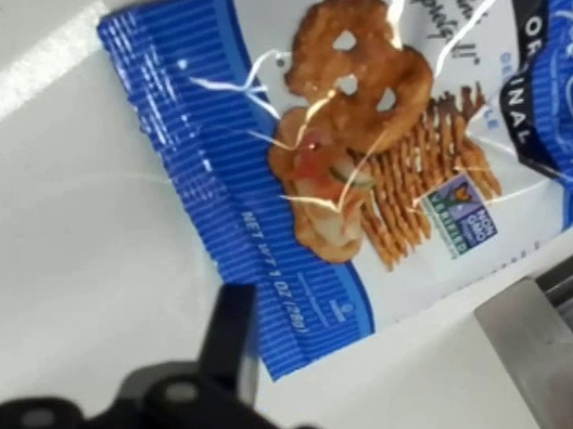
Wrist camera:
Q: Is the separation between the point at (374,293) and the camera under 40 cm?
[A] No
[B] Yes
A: [B]
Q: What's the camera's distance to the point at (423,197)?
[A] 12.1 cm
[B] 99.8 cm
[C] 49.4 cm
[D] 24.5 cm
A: [D]
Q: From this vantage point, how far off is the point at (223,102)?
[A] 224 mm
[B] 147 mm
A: [A]
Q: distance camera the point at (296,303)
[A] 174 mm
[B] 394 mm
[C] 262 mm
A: [C]
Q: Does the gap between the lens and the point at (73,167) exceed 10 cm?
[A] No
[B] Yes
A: [B]
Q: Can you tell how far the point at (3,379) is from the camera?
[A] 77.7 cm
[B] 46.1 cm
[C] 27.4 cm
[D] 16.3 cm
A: [C]
